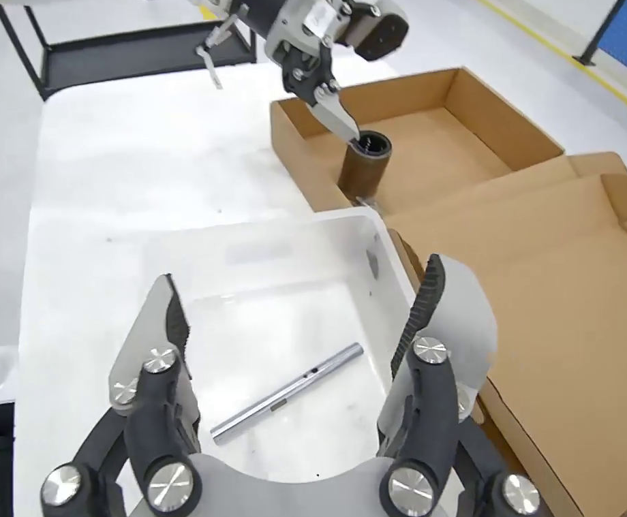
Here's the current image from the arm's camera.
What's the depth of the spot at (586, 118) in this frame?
183.2 centimetres
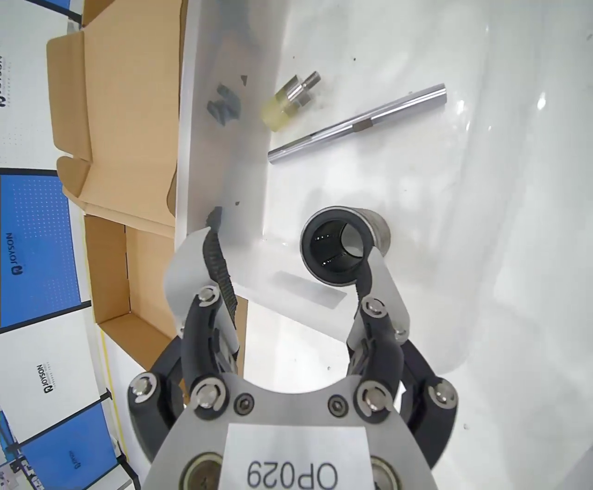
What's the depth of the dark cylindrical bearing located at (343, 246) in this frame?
19.8 centimetres
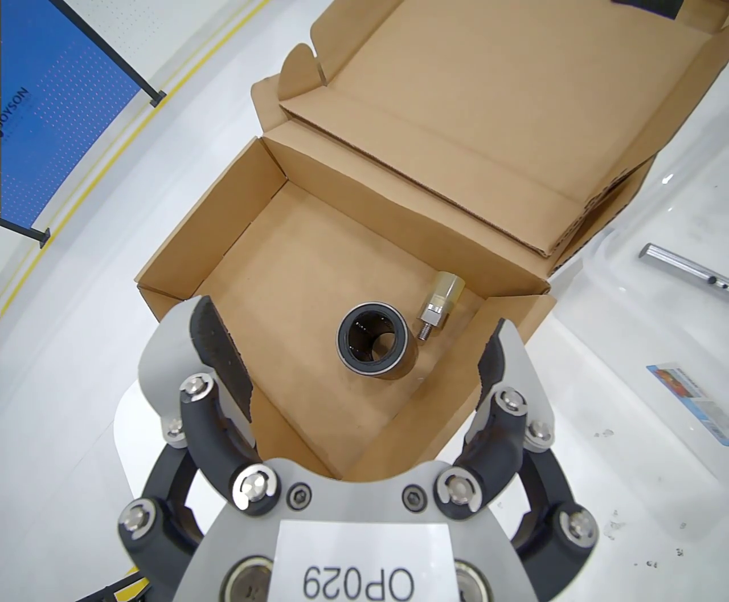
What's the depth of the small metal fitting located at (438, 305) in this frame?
22.3 centimetres
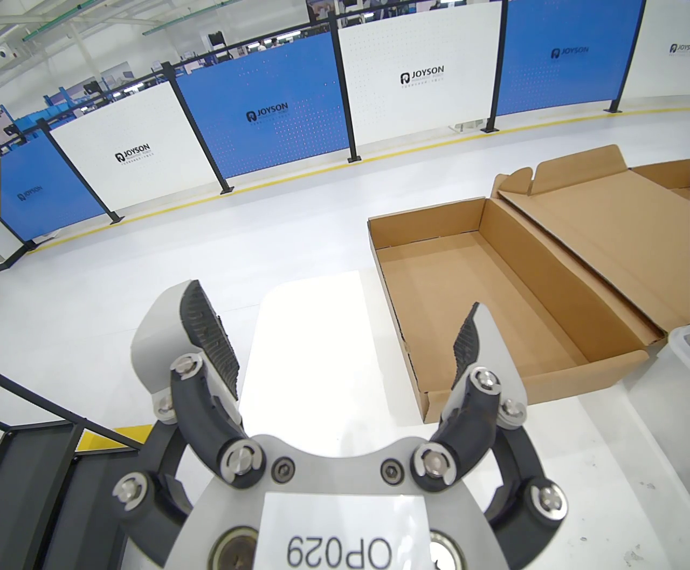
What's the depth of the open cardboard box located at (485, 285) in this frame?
37.3 centimetres
